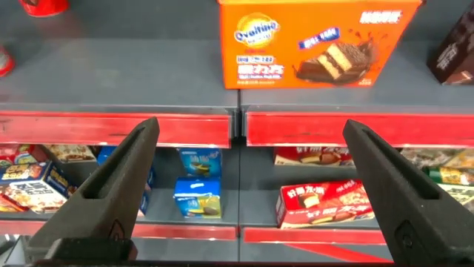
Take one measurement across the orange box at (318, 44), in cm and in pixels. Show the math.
Actual size ≈ 17.0 cm
Edges: (221, 44), (395, 44)
Apparent size = 395 - 221 = 174 px
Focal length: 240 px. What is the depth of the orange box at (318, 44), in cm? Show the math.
Distance = focal length × actual size / apparent size = 240 × 17.0 / 174 = 23.4 cm
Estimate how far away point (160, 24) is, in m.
0.370
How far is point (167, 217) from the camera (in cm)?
56.3
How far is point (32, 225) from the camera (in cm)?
56.8
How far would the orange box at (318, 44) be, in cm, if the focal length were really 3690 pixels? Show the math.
Distance = focal length × actual size / apparent size = 3690 × 17.0 / 174 = 360.5 cm
